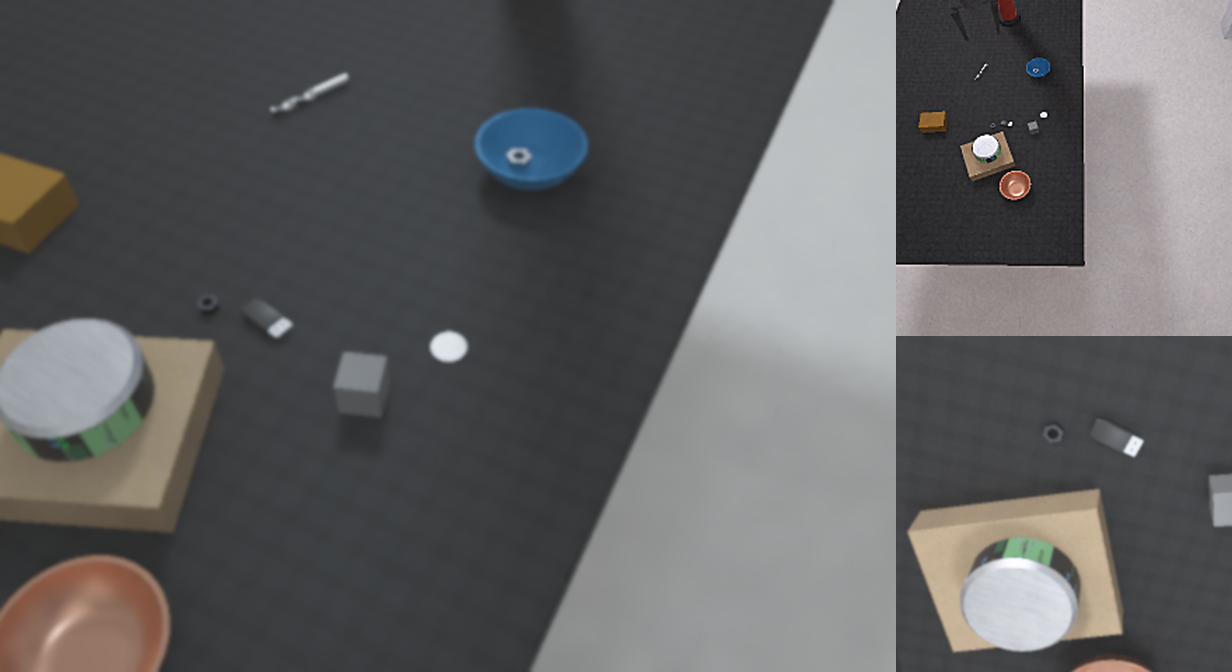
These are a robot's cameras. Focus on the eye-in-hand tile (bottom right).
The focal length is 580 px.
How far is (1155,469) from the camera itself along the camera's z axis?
43.0cm

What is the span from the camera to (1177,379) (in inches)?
15.47

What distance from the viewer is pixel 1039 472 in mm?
443

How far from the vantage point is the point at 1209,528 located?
0.451 m

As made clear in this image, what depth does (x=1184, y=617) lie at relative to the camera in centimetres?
49.8
